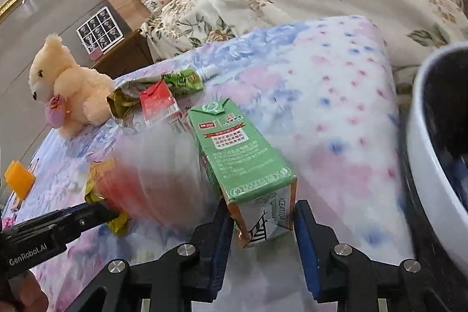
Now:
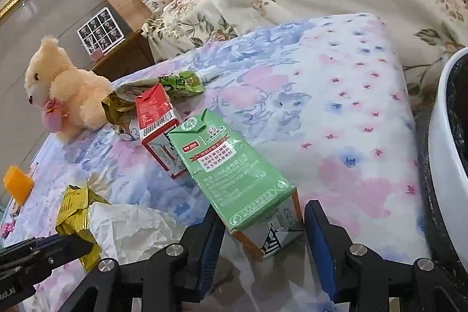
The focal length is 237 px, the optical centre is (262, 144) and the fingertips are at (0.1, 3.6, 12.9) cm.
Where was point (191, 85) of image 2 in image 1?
[192, 82]
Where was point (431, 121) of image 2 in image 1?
[410, 114]
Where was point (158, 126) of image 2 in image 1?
[162, 118]
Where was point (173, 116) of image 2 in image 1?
[177, 109]
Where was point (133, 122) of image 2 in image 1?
[137, 117]
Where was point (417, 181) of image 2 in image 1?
[397, 167]
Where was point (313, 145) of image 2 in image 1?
[303, 135]
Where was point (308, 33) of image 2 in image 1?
[303, 34]
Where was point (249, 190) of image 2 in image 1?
[253, 170]
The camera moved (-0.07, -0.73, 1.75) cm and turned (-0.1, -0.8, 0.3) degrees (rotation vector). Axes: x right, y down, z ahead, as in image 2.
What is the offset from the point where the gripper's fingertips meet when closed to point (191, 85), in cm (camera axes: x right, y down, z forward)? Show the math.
Match in image 1: (192, 82)
Lens distortion: small
Without the rotation = (192, 82) rotated by (0.1, 0.8, -0.3) degrees = (195, 82)
Disparity in x = 195 - 191 = 4 px, too small to triangulate
Depth: about 26.3 cm
Right of the camera: about -8.3 cm
Down from the camera: about -7.0 cm
From the fingertips = (right, down, depth) - fingertips = (-8.3, -7.0, 26.3) - (0.1, 3.6, 12.9) = (-8.4, -10.6, 13.4) cm
If I closed now, would that point be between the fingertips? no
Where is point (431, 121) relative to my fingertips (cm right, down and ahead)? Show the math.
Match in image 1: (410, 114)
Lens distortion: too large to triangulate
Depth: about 11.6 cm
Right of the camera: about 10.2 cm
Down from the camera: about -1.4 cm
From the fingertips = (right, down, depth) - fingertips = (10.2, -1.4, 11.6) - (0.1, 3.6, 12.9) = (10.1, -5.0, -1.3) cm
If I closed now, would that point be between the fingertips? no
